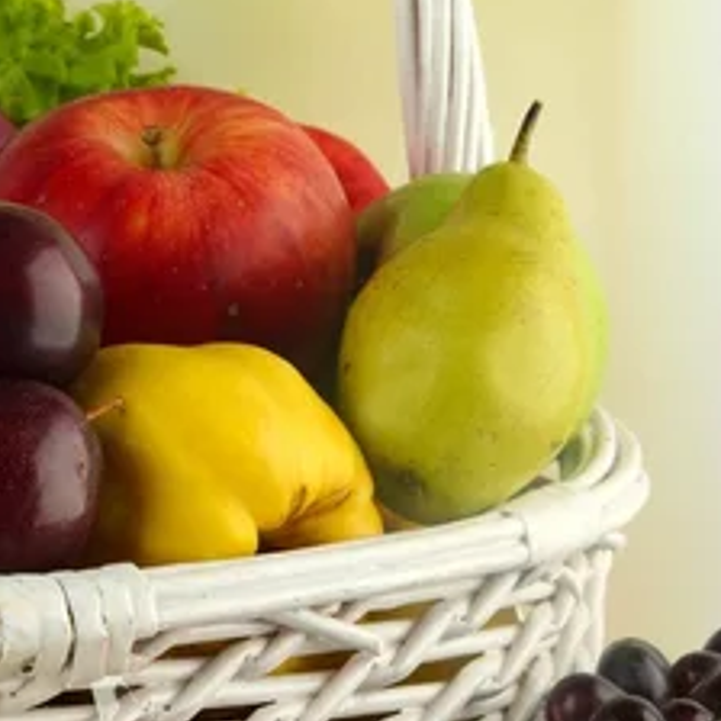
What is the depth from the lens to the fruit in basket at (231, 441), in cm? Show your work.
Edge pixels: (96, 509), (380, 509)
Real size across the view ≈ 9.6 cm
Size in pixels = 380 − 96 = 284 px
Focal length ≈ 2360 px
Distance = focal length × real size ÷ size in pixels = 2360 × 9.6 ÷ 284 = 79.8 cm
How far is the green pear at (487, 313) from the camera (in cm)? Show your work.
Edge pixels: (534, 102), (532, 484)
Real size across the view ≈ 14.3 cm
Size in pixels = √((534 − 532)² + (484 − 102)²) = 382 px
Distance = focal length × real size ÷ size in pixels = 2360 × 14.3 ÷ 382 = 88.3 cm
